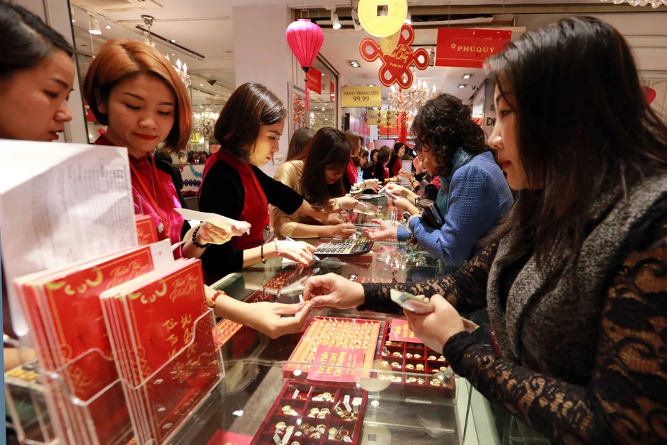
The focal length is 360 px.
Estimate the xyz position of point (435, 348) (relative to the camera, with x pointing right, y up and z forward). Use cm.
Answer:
(26, -32, 91)

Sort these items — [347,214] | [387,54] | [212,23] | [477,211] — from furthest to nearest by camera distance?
[212,23]
[387,54]
[347,214]
[477,211]

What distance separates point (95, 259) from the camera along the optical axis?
63 centimetres

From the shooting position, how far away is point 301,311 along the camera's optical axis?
1.17 metres

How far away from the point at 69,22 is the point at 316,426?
1758 mm

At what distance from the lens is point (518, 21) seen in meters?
5.94

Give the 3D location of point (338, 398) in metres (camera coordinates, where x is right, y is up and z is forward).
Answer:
(0.02, -0.51, 1.05)

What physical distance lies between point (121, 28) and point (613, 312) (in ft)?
28.1

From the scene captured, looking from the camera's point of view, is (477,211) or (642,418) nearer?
(642,418)

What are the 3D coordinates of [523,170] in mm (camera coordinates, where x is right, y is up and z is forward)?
(485, 134, 925)

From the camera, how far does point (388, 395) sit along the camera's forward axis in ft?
3.48

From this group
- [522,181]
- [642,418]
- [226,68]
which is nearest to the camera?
[642,418]

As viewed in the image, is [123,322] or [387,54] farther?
[387,54]

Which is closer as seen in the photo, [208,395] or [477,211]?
[208,395]

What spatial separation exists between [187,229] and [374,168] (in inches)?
292

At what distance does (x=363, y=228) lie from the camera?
289cm

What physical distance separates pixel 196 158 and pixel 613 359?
37.4 feet

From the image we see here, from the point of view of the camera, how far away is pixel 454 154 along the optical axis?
202 centimetres

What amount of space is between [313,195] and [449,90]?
34.0 ft

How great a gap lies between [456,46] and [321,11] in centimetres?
234

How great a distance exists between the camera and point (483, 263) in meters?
1.24

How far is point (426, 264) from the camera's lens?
6.82 ft

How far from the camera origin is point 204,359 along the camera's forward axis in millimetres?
874
